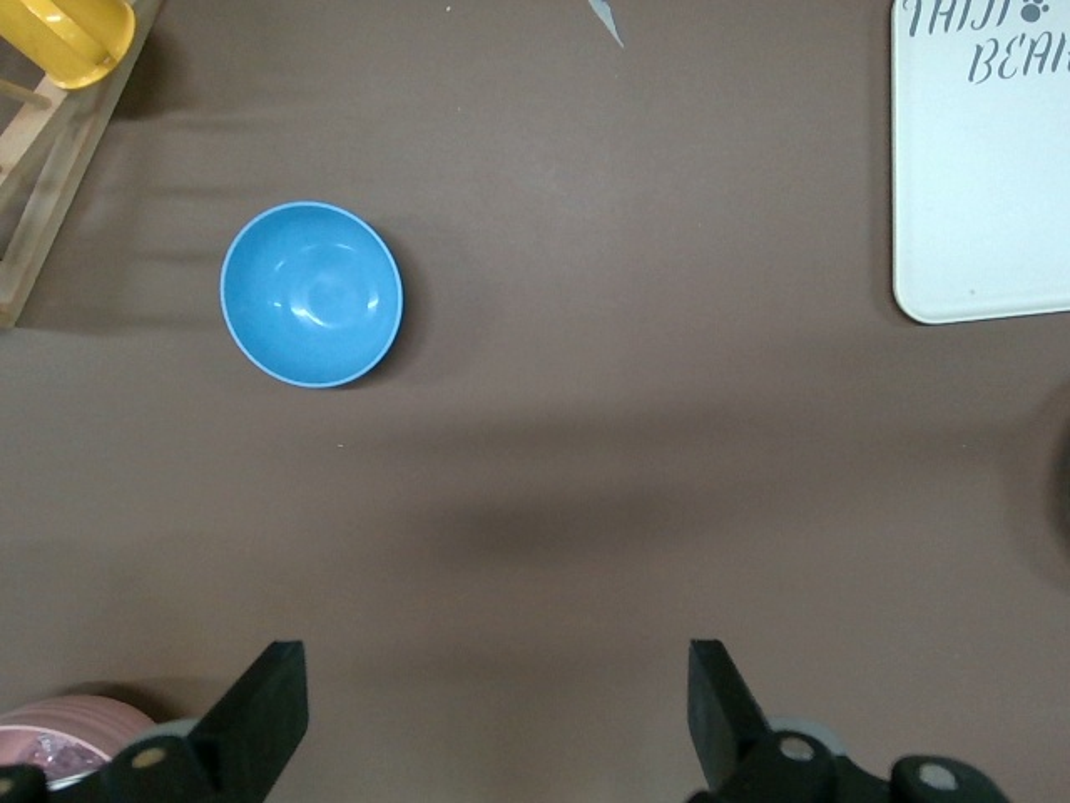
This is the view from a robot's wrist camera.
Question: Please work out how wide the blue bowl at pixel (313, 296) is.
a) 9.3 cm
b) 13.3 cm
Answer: b

